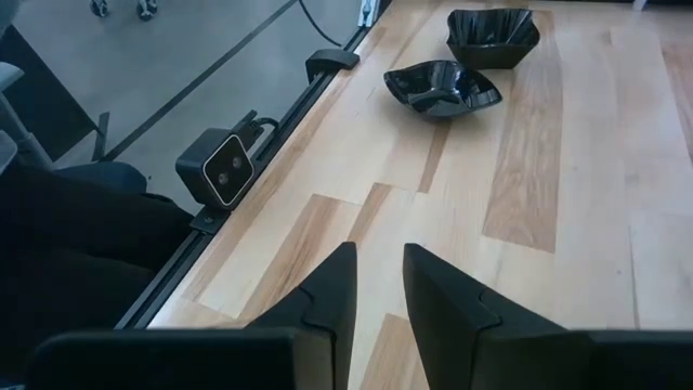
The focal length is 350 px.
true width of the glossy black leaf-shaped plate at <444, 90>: 3.3 inches
